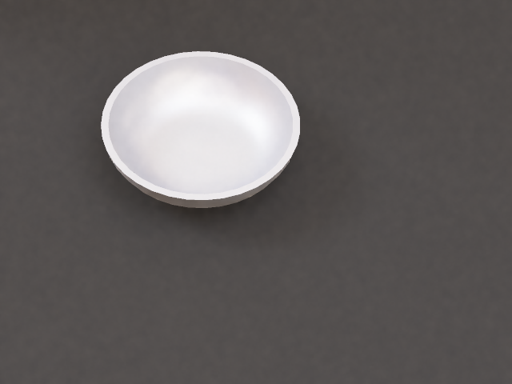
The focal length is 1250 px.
The camera sees the bowl at (200, 129) at a depth of 21.3 inches.
The spot at (111, 101) sits 20.6 inches from the camera.
The image puts the spot at (274, 114) at a depth of 21.1 inches.
The range from the camera to the spot at (274, 142) is 20.9 inches.
In this image, the depth of the spot at (186, 154) is roughly 21.0 inches.
In camera coordinates, the spot at (226, 112) has a depth of 21.5 inches.
